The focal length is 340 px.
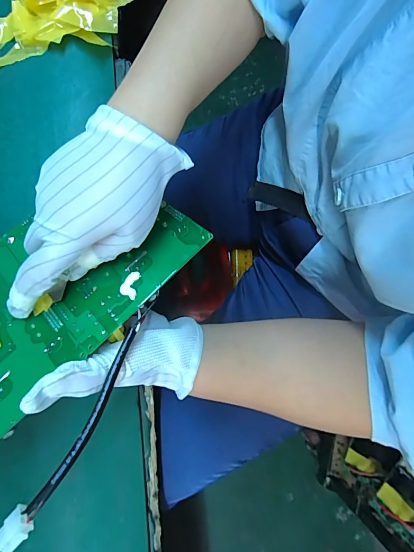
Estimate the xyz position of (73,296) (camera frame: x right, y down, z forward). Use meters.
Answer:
(-0.100, 0.011, 0.240)

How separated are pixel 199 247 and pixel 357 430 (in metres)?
0.193

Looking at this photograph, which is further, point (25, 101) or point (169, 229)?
point (25, 101)

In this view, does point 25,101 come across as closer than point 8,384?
No

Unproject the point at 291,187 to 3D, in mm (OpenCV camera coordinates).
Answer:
(91, -112, 397)

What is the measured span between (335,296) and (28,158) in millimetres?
370

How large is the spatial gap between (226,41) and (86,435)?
0.291 m

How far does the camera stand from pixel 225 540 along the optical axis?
109.0 cm

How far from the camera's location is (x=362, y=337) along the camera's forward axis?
0.337 metres

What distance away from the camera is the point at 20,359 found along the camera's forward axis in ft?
0.728

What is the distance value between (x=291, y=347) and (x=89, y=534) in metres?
0.230

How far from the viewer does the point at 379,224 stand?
0.806 ft

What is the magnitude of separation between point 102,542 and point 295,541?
0.993 metres

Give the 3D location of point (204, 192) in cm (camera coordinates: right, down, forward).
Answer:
(-1.1, -13.3, 48.6)

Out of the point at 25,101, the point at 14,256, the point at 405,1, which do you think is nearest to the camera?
the point at 405,1

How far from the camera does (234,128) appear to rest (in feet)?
1.640

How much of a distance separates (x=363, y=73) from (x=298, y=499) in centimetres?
116.3

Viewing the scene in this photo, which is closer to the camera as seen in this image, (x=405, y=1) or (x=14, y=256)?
(x=405, y=1)

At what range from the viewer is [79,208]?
0.634ft

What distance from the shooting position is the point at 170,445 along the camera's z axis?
0.390m

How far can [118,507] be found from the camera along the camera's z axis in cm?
32.2

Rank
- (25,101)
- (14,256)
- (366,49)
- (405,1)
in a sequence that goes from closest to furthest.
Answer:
(405,1) → (366,49) → (14,256) → (25,101)

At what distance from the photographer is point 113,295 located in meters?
0.241
